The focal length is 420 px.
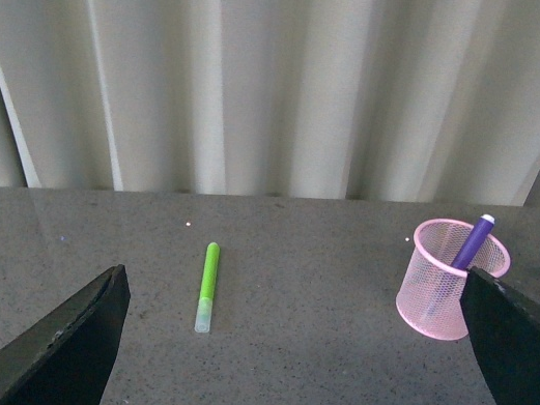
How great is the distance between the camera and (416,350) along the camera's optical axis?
0.424 metres

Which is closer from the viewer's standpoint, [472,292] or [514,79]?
[472,292]

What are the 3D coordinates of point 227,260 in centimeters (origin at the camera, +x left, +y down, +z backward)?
(5.4, 7.3, -52.2)

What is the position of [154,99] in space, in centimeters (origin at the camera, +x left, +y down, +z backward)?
(16.5, -14.7, -58.3)

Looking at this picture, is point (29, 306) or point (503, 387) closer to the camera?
point (503, 387)

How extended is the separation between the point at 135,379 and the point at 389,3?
1.715 ft

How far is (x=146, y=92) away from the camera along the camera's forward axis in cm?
57.1

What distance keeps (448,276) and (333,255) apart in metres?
0.174

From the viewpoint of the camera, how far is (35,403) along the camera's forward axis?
0.211ft

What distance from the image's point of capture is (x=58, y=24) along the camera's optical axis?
530 millimetres

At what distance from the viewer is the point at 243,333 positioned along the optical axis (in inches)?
16.82

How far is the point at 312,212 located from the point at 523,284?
28.6 centimetres

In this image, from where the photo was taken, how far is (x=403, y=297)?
0.456 metres

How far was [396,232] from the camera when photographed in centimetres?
60.0

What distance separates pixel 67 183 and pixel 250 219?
311 millimetres

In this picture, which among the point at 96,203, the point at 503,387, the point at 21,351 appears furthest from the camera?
the point at 96,203

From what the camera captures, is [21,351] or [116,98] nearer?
[21,351]

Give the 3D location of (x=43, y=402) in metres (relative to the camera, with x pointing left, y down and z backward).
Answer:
(0.037, 0.033, -0.067)

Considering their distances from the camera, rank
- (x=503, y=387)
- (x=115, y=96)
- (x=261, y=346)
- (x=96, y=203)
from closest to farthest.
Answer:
(x=503, y=387) → (x=261, y=346) → (x=115, y=96) → (x=96, y=203)

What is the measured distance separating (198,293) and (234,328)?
0.215 feet

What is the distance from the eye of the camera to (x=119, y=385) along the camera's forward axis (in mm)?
366

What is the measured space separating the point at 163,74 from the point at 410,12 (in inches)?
13.48

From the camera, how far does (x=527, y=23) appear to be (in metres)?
0.550
